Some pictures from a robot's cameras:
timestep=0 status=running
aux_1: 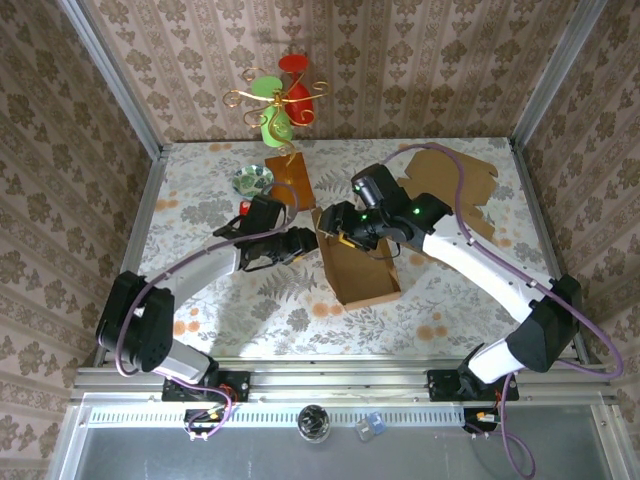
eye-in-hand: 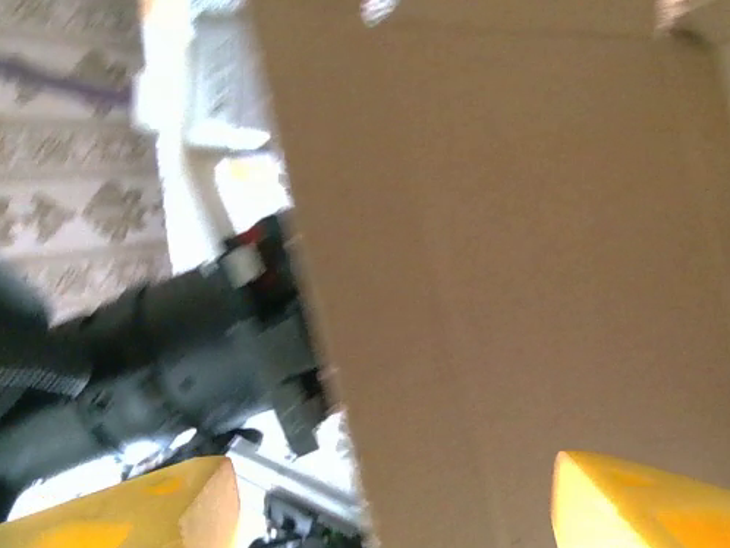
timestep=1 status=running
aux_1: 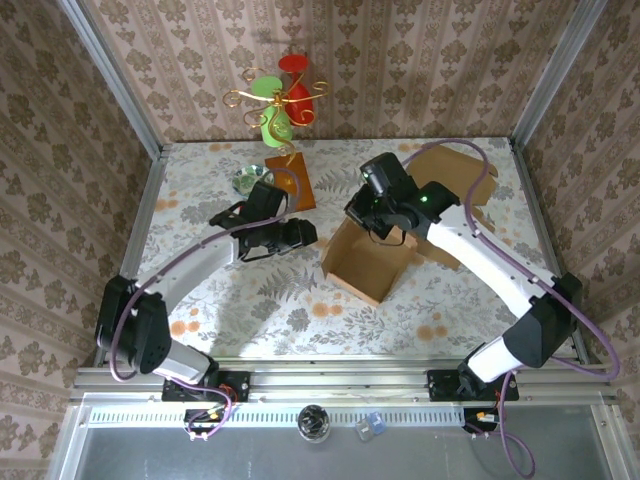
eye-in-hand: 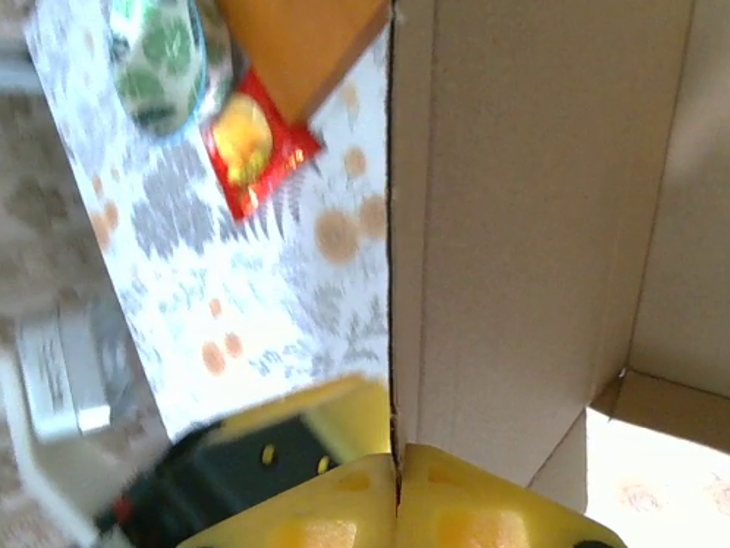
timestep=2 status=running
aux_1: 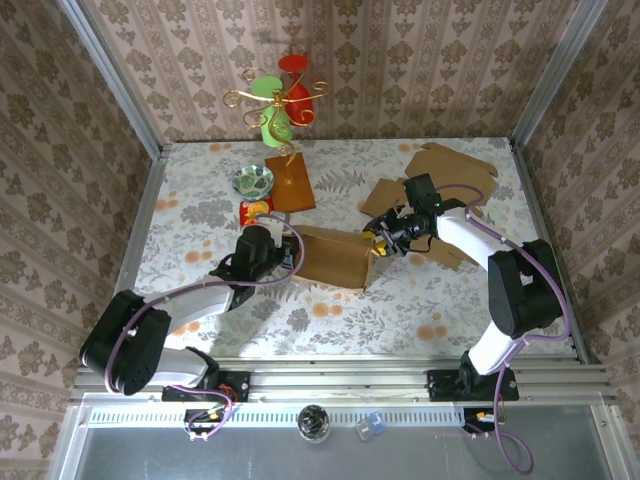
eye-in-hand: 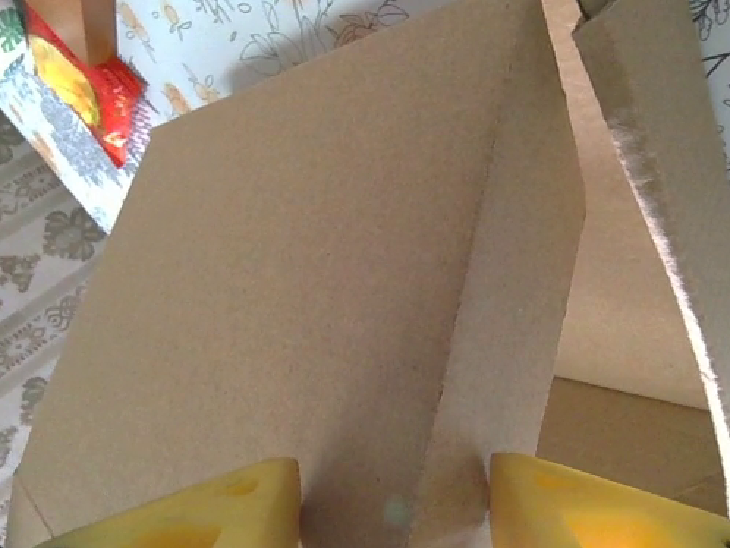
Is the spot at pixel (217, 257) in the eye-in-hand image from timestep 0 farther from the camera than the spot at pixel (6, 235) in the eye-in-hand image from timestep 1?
no
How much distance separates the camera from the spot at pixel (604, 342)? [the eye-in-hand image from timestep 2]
19.2 centimetres
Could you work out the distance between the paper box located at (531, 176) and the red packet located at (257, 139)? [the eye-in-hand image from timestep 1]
30.7 centimetres
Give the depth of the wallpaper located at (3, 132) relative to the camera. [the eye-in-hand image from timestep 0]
57.8 centimetres
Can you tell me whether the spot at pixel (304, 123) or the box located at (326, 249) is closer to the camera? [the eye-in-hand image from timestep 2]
the box located at (326, 249)
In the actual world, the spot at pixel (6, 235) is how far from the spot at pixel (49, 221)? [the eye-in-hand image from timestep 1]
4.9 centimetres
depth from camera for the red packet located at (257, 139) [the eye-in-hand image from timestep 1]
41.7 centimetres
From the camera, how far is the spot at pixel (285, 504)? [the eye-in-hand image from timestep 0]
52.7 centimetres
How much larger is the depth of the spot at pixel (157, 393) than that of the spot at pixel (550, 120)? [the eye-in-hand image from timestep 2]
3.8 centimetres
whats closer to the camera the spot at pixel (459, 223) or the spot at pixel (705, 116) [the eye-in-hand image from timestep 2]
the spot at pixel (459, 223)
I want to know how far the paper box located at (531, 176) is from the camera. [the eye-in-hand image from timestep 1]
14.5 centimetres
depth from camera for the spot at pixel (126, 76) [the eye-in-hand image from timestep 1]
45.3 centimetres
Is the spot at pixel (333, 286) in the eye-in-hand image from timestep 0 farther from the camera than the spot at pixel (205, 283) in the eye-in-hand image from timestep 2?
no
